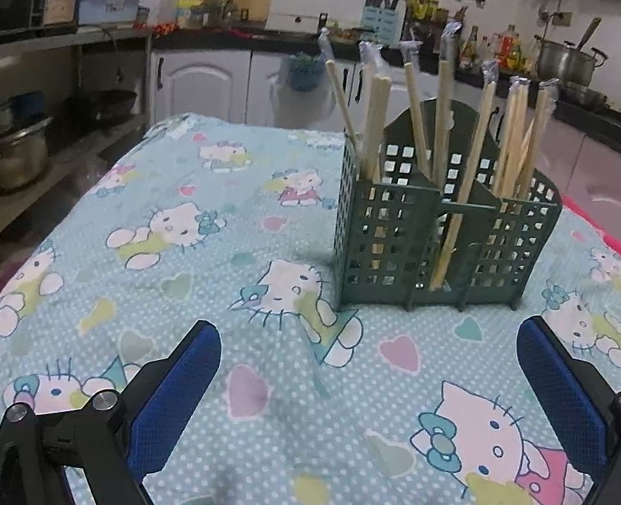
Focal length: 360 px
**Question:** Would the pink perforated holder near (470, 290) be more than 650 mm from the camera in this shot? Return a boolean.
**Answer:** No pink perforated holder in view, so I can't say.

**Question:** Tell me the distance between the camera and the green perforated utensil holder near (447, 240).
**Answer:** Approximately 265 mm.

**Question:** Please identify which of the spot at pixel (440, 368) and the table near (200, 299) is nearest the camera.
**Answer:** the spot at pixel (440, 368)

